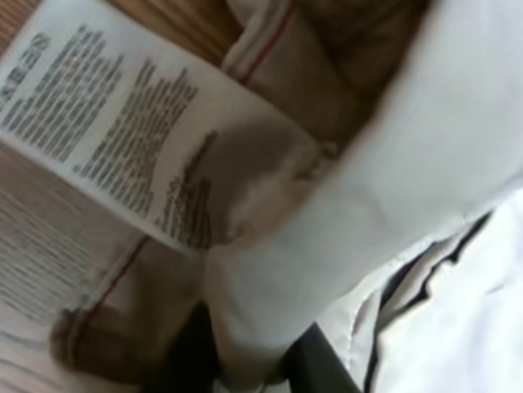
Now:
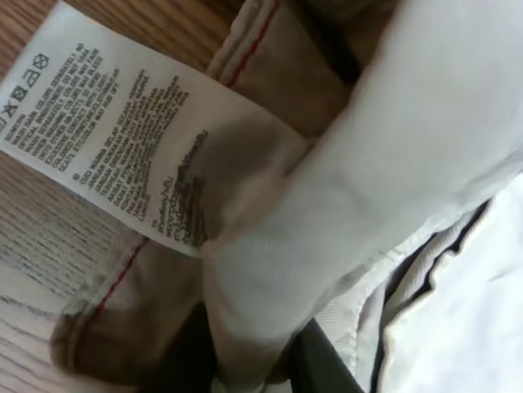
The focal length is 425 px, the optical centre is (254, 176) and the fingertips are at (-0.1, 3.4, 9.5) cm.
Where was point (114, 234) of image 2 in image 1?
[91, 257]
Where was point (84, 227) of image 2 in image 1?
[62, 253]
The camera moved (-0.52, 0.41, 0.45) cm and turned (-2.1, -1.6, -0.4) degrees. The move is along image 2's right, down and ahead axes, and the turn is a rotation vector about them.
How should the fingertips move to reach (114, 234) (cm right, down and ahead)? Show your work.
In image 1: (91, 257)
Lens distortion: small
Corrected for the turn = (91, 257) rotated by (2.1, 1.6, 0.4) degrees = (105, 239)
Parallax in x = 105 - 114 = -9 px, too small to triangulate
Estimated depth ≈ 20.0 cm
Right of the camera = (x - centre x) * depth / focal length = (114 - 254) * 20.0 / 425 = -6.6 cm
Down from the camera = (y - centre y) * depth / focal length = (234 - 176) * 20.0 / 425 = 2.7 cm
From the fingertips = (right, down, depth) - fingertips = (-6.6, 2.7, 20.0) - (-0.1, 3.4, 9.5) = (-6.5, -0.7, 10.5) cm
Between the fingers? no
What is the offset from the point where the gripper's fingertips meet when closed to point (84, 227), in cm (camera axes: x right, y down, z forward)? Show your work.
In image 1: (62, 253)
Lens distortion: small
Corrected for the turn = (62, 253) rotated by (2.1, 1.6, 0.4) degrees = (77, 235)
Parallax in y = 235 - 227 = 8 px, too small to triangulate
Estimated depth ≈ 19.7 cm
Right of the camera = (x - centre x) * depth / focal length = (84 - 254) * 19.7 / 425 = -7.9 cm
Down from the camera = (y - centre y) * depth / focal length = (227 - 176) * 19.7 / 425 = 2.4 cm
From the fingertips = (right, down, depth) - fingertips = (-7.9, 2.4, 19.7) - (-0.1, 3.4, 9.5) = (-7.8, -1.0, 10.2) cm
Between the fingers? no
